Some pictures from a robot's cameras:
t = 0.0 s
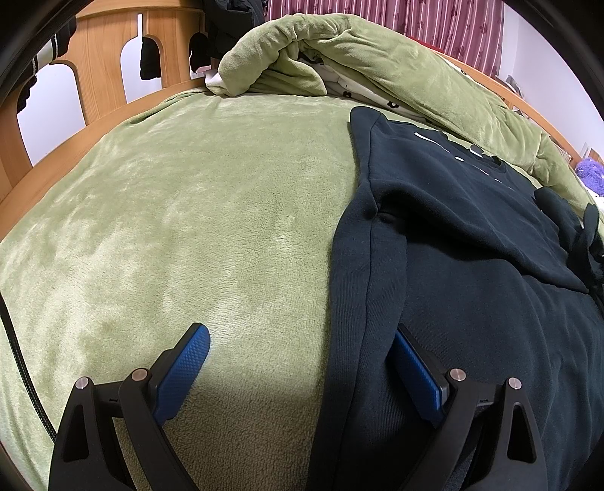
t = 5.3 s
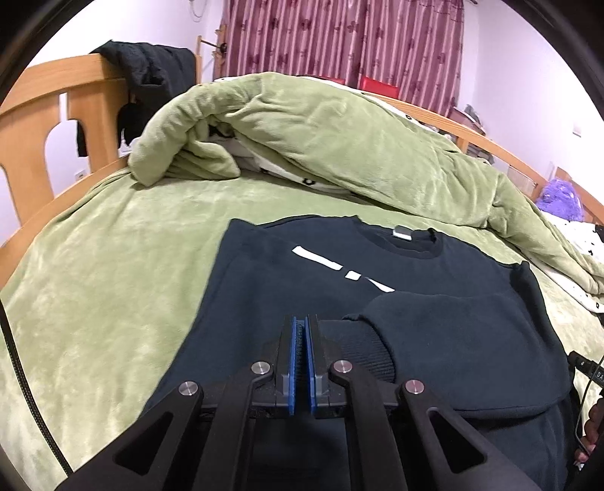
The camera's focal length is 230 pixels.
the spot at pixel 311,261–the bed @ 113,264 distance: 26.4 centimetres.
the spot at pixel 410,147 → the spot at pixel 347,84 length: 166.6 centimetres.
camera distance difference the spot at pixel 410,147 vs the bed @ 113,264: 23.4 centimetres.
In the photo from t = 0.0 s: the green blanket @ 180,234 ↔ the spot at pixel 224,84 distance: 45.7 centimetres.
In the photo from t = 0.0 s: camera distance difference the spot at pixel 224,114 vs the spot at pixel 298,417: 24.0 centimetres.
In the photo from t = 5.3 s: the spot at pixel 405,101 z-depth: 162.8 centimetres.
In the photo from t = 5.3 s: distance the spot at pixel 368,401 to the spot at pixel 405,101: 242.4 centimetres.
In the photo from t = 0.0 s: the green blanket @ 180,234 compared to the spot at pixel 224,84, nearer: The green blanket @ 180,234.
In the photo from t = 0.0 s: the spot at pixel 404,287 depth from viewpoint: 11.2 centimetres.
